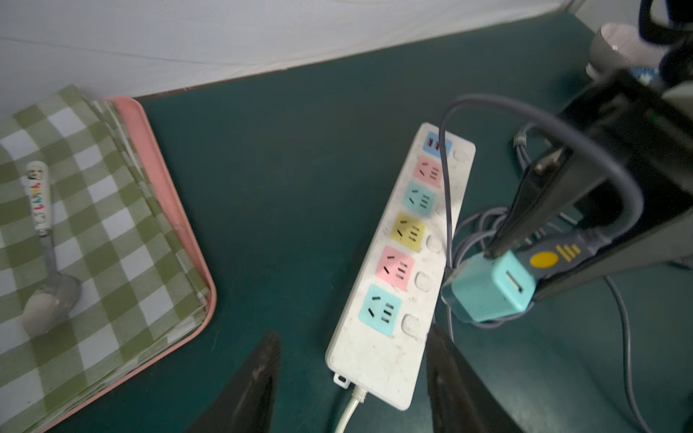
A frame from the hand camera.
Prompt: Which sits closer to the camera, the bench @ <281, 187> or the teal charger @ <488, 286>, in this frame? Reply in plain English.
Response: Comparing the bench @ <281, 187> and the teal charger @ <488, 286>, the smaller distance from the camera belongs to the teal charger.

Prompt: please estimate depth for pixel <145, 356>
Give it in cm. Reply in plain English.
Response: The estimated depth of pixel <145, 356> from the camera is 21.2 cm.

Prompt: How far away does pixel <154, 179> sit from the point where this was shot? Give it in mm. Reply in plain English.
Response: From where the picture was taken, pixel <154, 179> is about 287 mm away.

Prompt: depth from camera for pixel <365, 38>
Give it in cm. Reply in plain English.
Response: In this image, the depth of pixel <365, 38> is roughly 43.4 cm.

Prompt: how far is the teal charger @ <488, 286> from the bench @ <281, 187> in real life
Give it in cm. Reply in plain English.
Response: The estimated distance from the teal charger @ <488, 286> to the bench @ <281, 187> is 24.1 cm.

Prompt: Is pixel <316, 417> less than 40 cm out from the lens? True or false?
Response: true

